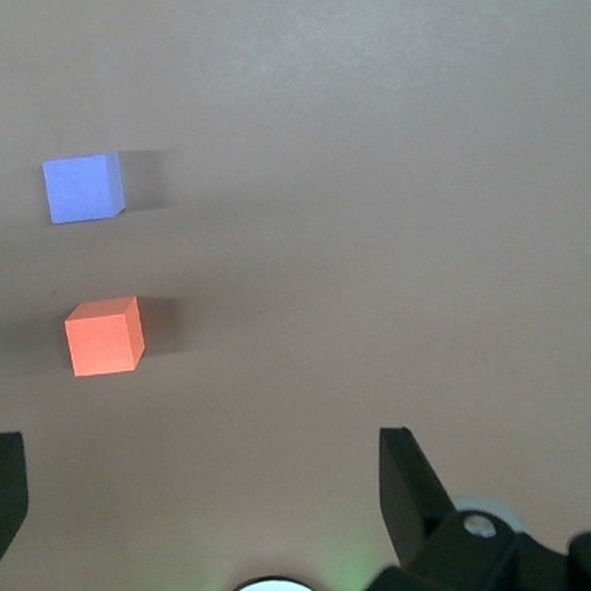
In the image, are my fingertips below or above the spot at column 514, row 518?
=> Above.
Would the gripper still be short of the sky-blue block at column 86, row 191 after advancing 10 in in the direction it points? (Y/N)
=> Y.
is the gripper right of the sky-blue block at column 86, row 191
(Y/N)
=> Y.
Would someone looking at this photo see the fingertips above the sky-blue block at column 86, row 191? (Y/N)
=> N.
